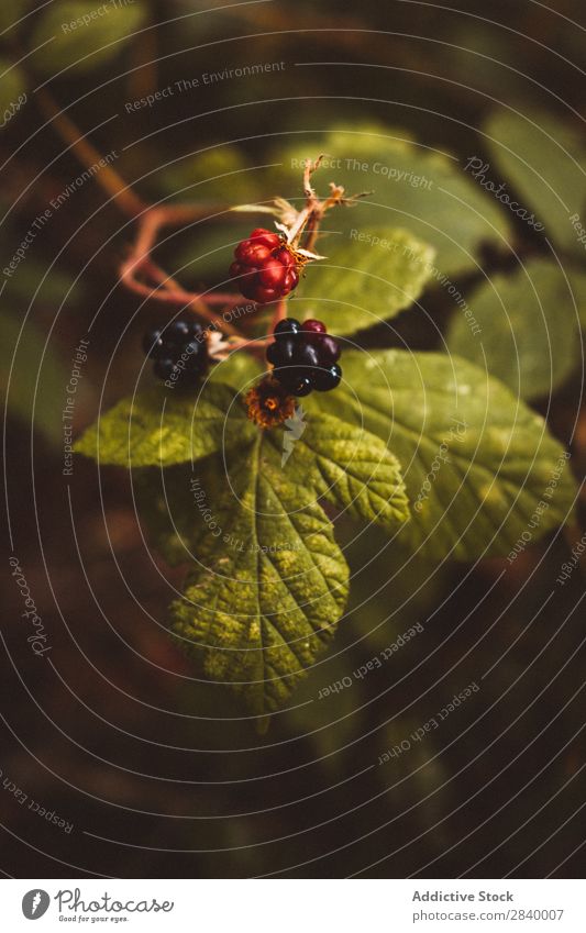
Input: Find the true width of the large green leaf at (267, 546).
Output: 4.6 cm
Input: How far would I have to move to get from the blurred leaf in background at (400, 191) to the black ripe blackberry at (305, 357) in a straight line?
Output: 9.8 cm
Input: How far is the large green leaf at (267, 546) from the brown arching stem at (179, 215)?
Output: 10.9 cm
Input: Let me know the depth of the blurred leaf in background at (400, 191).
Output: 26.2 cm
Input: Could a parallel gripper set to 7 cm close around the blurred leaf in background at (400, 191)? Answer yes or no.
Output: yes
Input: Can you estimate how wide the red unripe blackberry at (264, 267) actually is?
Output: 1.3 cm
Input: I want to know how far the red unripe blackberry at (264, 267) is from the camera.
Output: 17.8 cm
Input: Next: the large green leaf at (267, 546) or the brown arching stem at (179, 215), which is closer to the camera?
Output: the large green leaf
